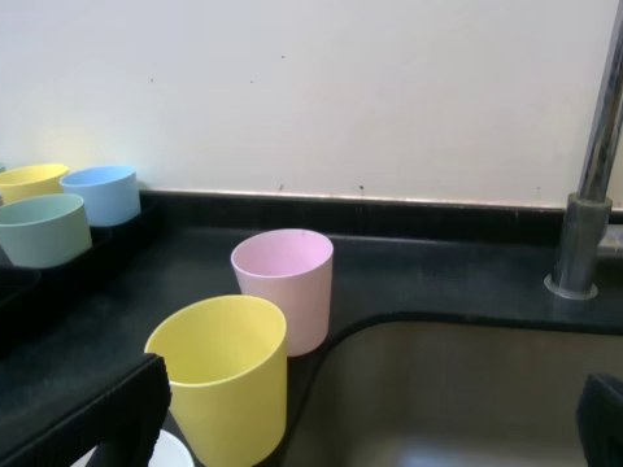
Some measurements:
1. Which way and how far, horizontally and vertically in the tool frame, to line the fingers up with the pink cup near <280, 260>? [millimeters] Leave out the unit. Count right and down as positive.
-81, 110
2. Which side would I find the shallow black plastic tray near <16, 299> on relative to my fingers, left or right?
left
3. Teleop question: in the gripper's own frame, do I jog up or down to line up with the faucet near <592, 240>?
down
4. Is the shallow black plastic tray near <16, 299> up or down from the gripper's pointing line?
down
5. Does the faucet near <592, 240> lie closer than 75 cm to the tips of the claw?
Yes
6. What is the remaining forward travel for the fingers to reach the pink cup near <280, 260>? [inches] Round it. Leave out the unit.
9
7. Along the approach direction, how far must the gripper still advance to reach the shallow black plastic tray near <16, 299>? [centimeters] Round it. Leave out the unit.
20
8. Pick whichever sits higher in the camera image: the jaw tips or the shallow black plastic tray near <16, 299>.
The shallow black plastic tray near <16, 299>
